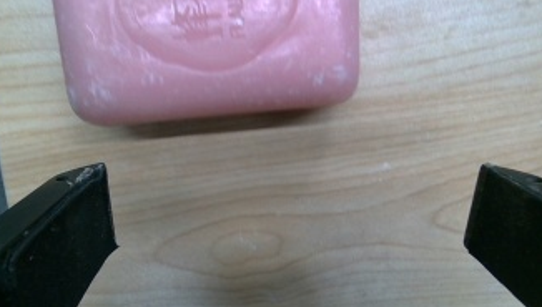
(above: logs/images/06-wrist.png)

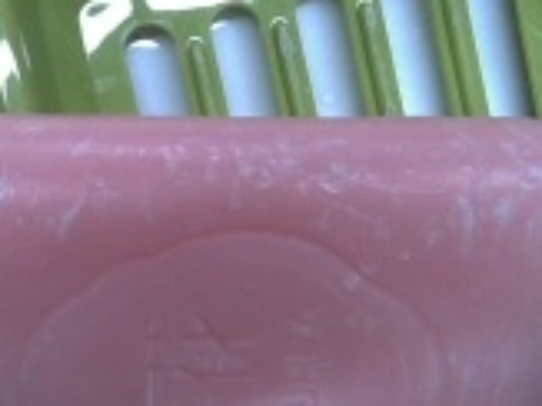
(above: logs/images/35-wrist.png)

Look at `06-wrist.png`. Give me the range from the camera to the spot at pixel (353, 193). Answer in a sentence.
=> I'd say 12.4 centimeters.
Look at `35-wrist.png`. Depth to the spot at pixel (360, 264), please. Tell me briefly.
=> Roughly 7.4 centimeters.
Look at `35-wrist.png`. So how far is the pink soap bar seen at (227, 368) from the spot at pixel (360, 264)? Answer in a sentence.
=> That's roughly 1.7 centimeters.
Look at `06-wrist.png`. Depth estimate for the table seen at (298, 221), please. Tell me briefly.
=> Looks like 12.4 centimeters.
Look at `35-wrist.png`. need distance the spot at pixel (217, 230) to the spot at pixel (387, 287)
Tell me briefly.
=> ~1.8 centimeters
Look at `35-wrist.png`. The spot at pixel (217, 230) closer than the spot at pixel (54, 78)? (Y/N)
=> Y
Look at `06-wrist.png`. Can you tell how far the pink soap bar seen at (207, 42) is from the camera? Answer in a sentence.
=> It's about 8.7 centimeters away.
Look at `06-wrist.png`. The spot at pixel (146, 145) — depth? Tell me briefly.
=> Looks like 11.7 centimeters.
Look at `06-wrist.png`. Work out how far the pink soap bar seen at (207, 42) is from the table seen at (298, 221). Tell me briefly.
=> ~6.7 centimeters
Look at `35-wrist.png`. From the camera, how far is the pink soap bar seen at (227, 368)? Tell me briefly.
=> Close to 7.3 centimeters.
